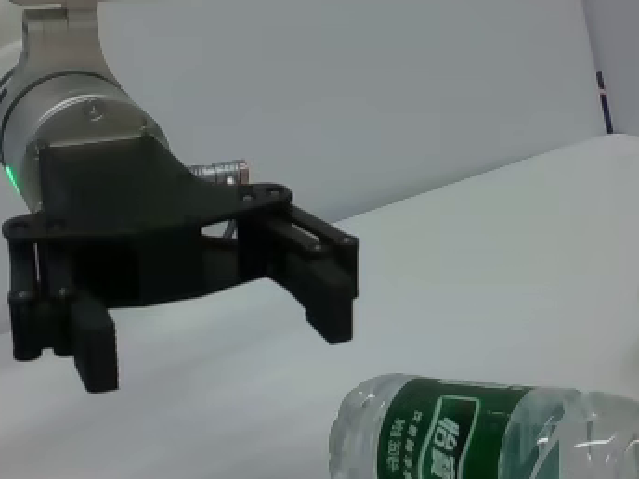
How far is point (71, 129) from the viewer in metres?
0.404

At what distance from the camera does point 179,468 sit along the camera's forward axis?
56.5 centimetres

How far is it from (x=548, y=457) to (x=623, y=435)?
0.088 feet

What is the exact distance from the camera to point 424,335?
646 mm

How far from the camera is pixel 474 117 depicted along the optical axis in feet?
3.058

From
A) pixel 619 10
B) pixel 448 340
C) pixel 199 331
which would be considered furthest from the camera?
pixel 619 10

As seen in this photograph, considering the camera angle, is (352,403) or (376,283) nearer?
(352,403)

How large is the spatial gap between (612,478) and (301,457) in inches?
7.51

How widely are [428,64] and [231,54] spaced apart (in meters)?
0.162

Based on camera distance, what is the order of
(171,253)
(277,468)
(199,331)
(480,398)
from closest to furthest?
(171,253), (480,398), (277,468), (199,331)

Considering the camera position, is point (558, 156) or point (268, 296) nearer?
point (268, 296)

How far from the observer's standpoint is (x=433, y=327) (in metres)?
0.652

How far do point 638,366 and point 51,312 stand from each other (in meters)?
0.319

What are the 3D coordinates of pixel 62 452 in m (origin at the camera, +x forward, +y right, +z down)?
(0.620, -0.139, 0.115)

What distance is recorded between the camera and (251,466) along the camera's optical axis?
1.799ft

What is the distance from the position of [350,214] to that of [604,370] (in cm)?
40.8

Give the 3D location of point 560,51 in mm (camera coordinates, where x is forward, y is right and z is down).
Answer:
(932, 201, -158)

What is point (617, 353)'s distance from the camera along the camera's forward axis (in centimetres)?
56.6

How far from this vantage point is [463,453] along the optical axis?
16.19 inches

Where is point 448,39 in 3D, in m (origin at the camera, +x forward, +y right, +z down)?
(0.910, 0.105, -0.163)

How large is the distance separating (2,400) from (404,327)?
0.846ft

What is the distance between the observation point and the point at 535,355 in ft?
1.923

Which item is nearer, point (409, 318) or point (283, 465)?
point (283, 465)
